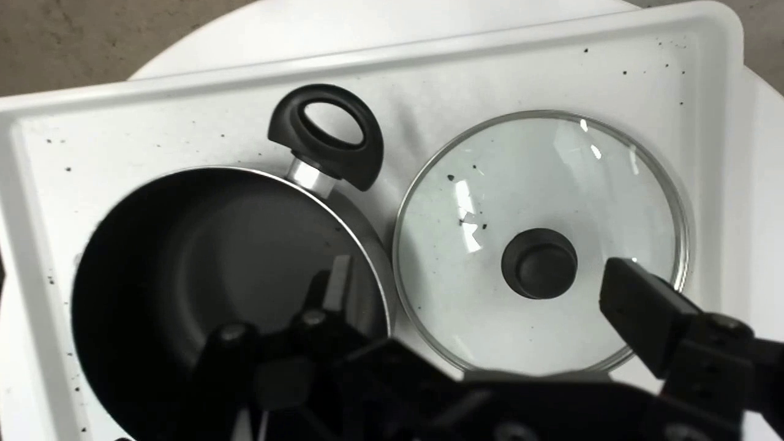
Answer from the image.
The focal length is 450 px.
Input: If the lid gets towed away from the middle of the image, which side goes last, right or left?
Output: left
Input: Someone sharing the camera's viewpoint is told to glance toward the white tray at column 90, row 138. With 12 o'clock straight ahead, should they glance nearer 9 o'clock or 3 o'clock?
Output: 9 o'clock
